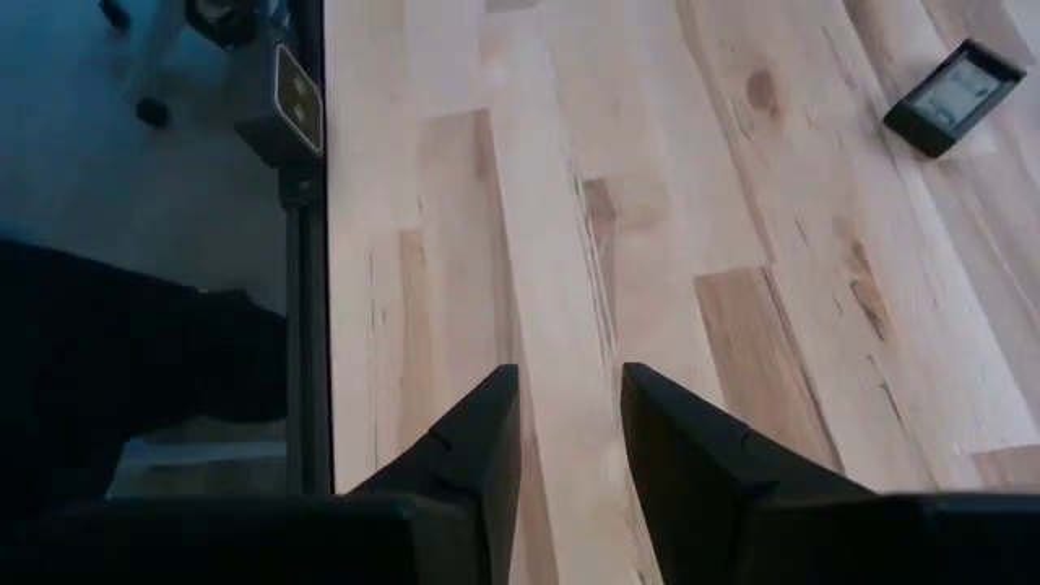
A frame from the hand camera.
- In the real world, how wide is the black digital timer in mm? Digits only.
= 35
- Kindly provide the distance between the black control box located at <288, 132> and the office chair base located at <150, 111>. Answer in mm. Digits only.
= 1408
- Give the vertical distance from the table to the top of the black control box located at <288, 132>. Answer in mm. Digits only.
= 52
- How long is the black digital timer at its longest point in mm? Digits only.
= 65
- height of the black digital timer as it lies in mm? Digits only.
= 15
